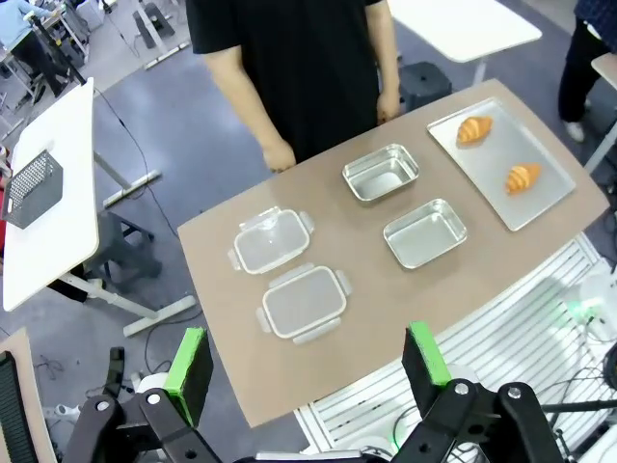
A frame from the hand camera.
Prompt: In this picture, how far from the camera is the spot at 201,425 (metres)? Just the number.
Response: 1.571

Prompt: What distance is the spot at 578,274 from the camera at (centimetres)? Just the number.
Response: 85.3

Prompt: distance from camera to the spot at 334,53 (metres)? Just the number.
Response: 0.812

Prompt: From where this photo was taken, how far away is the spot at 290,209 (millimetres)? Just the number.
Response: 945

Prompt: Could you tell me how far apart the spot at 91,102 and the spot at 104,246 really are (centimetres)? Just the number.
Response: 73.8

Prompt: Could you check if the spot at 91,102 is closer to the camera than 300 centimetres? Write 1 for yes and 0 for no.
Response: 1

